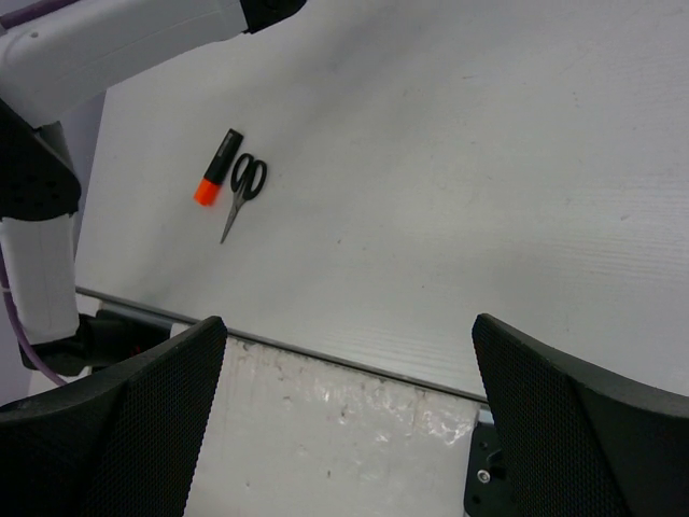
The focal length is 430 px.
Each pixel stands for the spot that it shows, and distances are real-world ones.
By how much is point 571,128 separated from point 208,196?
422 millimetres

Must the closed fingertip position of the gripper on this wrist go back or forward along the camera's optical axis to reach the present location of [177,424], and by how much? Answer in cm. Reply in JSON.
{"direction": "back", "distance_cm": 4.1}

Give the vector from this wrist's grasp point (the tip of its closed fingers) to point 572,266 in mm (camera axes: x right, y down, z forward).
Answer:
(164, -17, 163)

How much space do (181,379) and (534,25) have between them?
0.388 meters

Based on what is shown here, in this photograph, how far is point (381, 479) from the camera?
36.7cm

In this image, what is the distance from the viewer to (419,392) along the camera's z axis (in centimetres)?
35.9

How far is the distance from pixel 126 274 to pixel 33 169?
1.182ft

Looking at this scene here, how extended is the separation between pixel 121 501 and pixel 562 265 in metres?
0.312

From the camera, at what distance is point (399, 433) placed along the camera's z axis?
1.193 feet

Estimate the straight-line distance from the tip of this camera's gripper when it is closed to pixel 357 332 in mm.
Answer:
262

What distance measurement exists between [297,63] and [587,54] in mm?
315

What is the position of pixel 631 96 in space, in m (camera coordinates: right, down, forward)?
(0.203, -0.123, 0.305)

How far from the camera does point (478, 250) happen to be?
35.3 cm

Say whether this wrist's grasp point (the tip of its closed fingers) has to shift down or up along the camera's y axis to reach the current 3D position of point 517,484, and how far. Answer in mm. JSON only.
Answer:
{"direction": "down", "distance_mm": 40}

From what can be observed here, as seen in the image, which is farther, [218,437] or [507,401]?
[218,437]

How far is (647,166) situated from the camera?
11.57 inches

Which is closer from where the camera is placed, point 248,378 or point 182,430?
point 182,430

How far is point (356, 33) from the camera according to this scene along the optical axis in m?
0.458

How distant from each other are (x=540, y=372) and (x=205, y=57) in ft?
2.188

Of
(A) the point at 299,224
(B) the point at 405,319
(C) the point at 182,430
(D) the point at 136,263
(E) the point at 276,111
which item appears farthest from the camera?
(D) the point at 136,263

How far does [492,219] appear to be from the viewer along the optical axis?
350 mm

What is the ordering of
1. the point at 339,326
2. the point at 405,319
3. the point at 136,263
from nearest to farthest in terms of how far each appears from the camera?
the point at 405,319 → the point at 339,326 → the point at 136,263

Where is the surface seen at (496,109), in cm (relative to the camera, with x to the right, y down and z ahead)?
(12.3, -13.3, 36.0)

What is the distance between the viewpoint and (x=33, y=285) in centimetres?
42.0

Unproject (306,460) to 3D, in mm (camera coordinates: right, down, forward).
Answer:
(-46, 192, 414)

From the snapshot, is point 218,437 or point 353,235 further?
point 218,437

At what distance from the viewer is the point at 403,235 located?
39.4 cm
